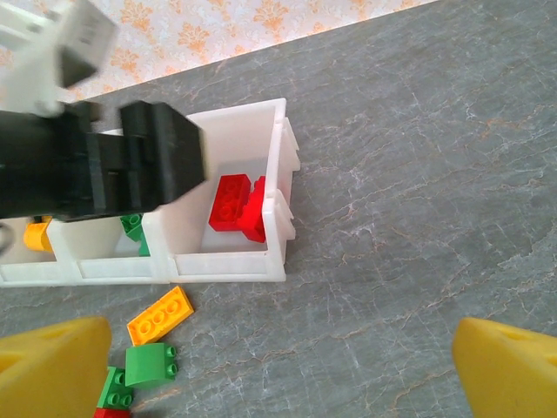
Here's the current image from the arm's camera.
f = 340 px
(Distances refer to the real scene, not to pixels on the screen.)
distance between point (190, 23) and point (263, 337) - 51.9 cm
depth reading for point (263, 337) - 30.7 cm
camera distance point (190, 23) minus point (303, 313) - 26.2 cm
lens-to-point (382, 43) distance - 48.4 cm
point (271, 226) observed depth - 28.9 cm
